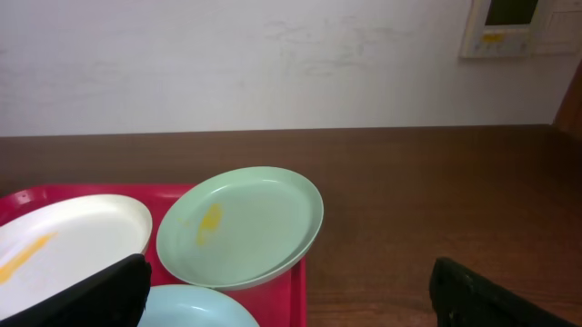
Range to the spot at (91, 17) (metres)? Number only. 0.526
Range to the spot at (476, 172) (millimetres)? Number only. 466
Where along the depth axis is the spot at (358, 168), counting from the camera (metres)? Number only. 0.483
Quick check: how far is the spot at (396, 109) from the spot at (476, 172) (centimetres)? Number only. 21.1
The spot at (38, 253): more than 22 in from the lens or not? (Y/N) N.
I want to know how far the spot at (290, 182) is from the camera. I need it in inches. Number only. 15.3
